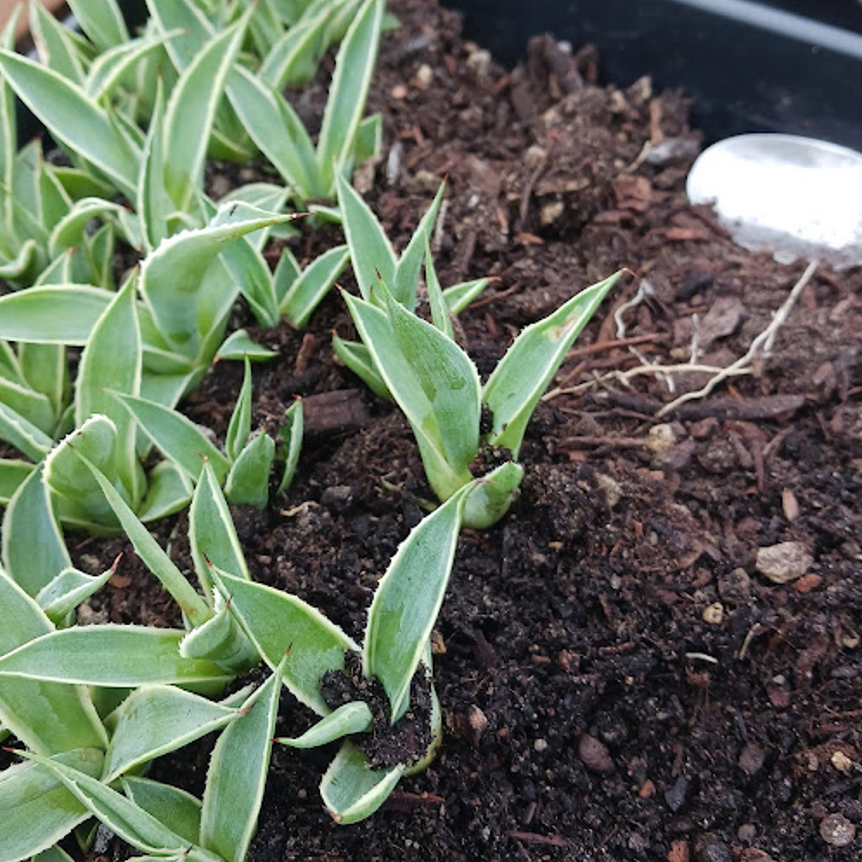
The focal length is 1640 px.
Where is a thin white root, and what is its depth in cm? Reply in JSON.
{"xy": [752, 350], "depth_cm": 39.8}
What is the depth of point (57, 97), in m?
0.396
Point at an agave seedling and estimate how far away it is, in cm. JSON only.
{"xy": [378, 656], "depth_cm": 31.4}
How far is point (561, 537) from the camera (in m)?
0.353
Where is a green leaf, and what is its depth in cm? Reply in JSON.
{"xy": [9, 630], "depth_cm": 31.0}
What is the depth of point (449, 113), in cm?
47.0
